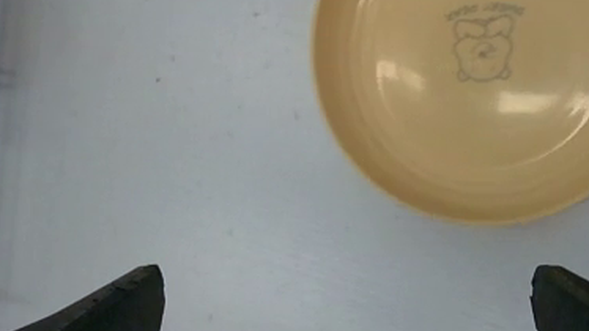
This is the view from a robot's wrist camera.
- TCP lateral offset to the yellow-orange plate near (500,19) (cm): 8.6 right
- TCP approach distance the yellow-orange plate near (500,19) (cm): 21.5
